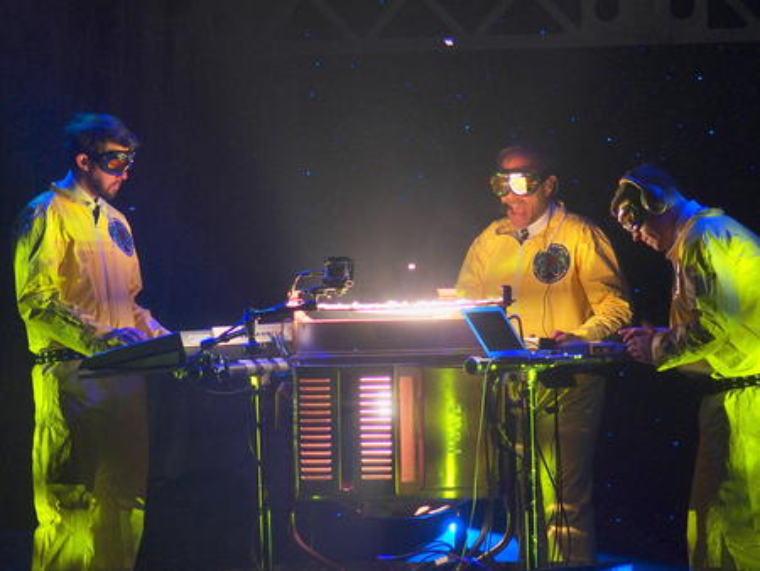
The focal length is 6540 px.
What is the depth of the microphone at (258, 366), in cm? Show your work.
Opposite edges: (225, 367), (291, 365)
Actual span across the view ≈ 20.1 cm
Apparent span = √((291 - 225)² + (367 - 365)²) = 66 px
Depth = focal length · actual span / apparent span = 6540 · 20.1 / 66 = 1991.7 cm
